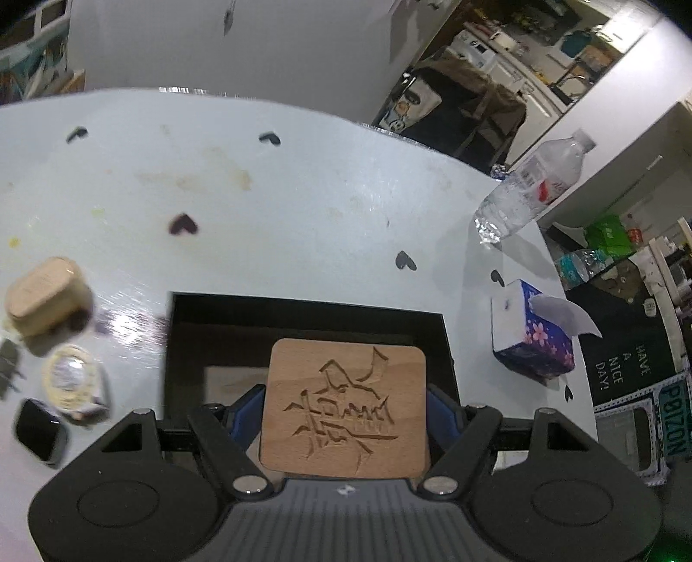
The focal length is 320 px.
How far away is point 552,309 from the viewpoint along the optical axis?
311 mm

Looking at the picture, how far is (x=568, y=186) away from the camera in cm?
32.5

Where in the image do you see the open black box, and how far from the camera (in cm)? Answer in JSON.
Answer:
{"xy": [303, 309], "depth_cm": 21.3}

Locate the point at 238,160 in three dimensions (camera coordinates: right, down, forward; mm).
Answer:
(-119, -174, 317)

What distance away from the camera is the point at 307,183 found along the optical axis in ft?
1.120

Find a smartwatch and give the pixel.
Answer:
[39, 430]

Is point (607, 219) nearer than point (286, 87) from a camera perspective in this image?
No

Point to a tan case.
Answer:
(43, 294)

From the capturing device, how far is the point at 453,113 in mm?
869

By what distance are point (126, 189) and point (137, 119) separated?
13.0 centimetres

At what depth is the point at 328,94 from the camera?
88.2 centimetres

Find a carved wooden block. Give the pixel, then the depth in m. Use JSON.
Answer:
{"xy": [344, 407], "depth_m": 0.134}

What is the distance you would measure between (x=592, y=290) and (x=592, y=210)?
473 millimetres

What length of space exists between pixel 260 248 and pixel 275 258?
17mm

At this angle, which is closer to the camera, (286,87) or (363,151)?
(363,151)

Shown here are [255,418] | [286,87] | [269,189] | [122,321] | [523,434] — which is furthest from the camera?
[286,87]

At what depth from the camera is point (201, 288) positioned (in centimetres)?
24.8

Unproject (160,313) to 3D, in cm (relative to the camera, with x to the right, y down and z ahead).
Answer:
(-14.6, -0.2, 22.6)

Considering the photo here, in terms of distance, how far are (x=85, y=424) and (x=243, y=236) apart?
0.700 ft

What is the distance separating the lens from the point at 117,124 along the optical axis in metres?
0.270

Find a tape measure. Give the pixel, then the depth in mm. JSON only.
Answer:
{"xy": [72, 381], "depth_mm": 162}

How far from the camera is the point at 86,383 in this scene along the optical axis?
6.59 inches
